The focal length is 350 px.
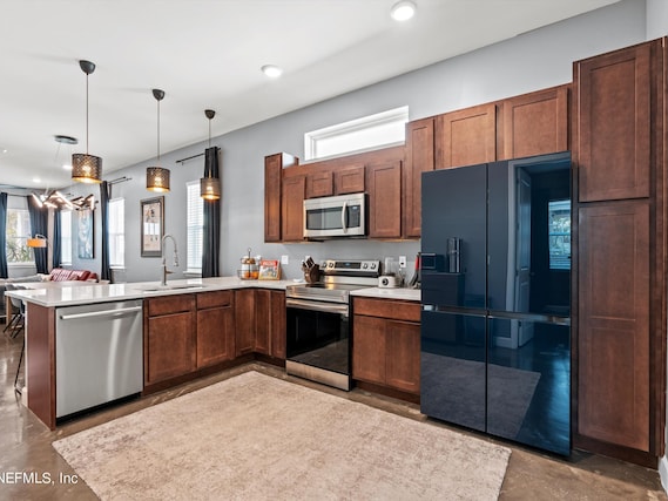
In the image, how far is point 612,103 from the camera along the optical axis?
7.08 ft

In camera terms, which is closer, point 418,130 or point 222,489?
point 222,489

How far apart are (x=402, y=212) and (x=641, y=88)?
5.68ft

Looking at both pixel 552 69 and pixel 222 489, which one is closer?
pixel 222 489

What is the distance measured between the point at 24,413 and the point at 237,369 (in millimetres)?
1753

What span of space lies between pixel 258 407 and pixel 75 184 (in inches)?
351

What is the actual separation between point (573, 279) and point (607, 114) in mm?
1018

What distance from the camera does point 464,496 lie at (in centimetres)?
181

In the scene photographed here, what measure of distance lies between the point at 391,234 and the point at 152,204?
5.04 meters

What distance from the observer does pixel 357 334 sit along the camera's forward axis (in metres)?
3.12

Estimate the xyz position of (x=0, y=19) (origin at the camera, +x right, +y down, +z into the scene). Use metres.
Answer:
(-2.51, -1.74, 2.58)

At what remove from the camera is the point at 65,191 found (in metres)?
9.10

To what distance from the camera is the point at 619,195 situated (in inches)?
83.5

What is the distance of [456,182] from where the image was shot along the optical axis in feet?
8.32

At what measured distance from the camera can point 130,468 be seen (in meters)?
1.99

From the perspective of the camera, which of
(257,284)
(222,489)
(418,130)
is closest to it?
(222,489)

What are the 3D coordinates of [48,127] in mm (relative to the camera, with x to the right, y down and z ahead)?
(-4012, -1733, 4837)

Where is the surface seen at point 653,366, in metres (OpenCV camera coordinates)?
(1.78, 0.65, 2.03)

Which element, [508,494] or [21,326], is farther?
[21,326]

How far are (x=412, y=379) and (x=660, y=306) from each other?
1617 mm

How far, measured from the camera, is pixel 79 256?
873cm

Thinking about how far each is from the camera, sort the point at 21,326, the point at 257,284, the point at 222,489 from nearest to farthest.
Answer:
the point at 222,489 < the point at 257,284 < the point at 21,326

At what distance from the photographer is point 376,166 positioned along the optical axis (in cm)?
339
